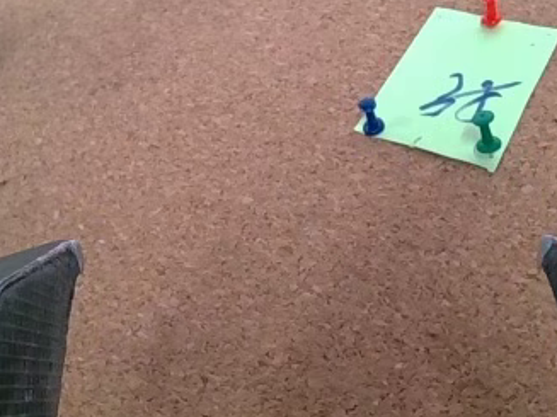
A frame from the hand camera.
Ranking the green pin seen at 484,140 and the red pin seen at 491,7 by depth, the farther comes out as the red pin.
Relative to the camera, the blue pin seen at 370,114 sits at a depth of 23.8 centimeters.
The image puts the point at 55,331 at a depth of 8.9 centimeters.
The distance between the camera and the point at 11,234 comes out to 24.3 centimeters.
The distance between the lens and the point at 459,366 is 18.0 centimeters.
The image puts the point at 556,125 at a depth of 22.4 centimeters.
The distance between the camera and the point at 4,51 comes out to 32.1 centimeters.
